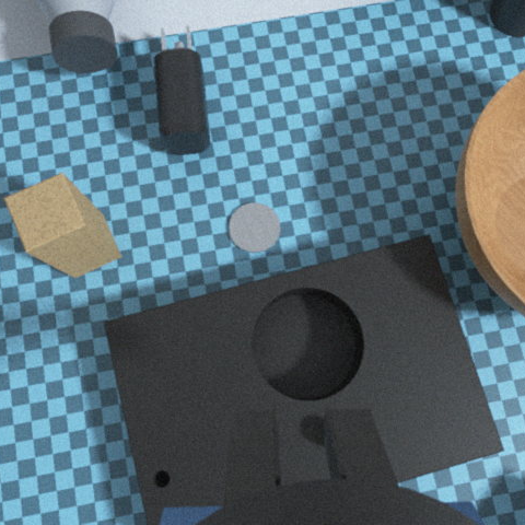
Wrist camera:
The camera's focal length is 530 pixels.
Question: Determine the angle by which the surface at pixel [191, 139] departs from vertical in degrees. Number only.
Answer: 0

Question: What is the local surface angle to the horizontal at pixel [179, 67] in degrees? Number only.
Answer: 1

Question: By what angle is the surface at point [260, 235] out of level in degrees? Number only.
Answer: 0

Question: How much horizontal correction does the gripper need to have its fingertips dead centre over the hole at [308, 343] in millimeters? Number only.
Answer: 30

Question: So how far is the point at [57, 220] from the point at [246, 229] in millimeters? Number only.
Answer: 93

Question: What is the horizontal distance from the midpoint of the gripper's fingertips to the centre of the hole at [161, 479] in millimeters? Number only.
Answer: 60

